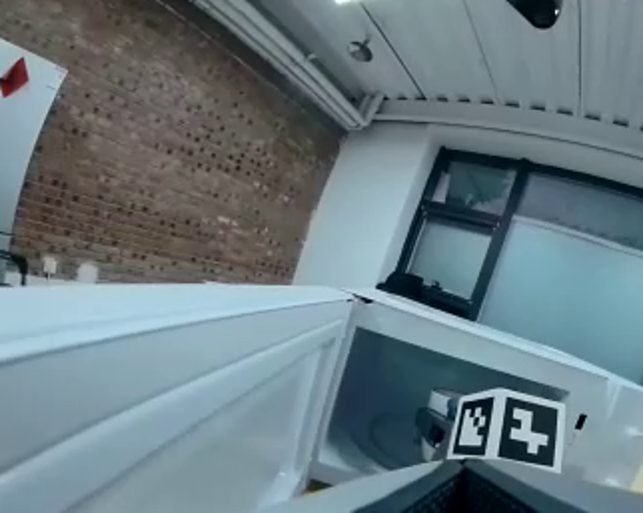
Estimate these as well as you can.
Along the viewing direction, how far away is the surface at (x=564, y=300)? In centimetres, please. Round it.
189 cm

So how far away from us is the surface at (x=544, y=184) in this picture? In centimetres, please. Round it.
228 cm

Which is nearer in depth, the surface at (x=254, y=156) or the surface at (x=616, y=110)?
The surface at (x=616, y=110)

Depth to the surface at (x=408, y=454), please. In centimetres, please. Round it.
36 cm

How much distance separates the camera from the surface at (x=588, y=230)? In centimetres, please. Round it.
190 cm

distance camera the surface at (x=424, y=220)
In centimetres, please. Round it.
302 cm

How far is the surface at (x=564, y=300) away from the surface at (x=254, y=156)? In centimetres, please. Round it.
302 cm

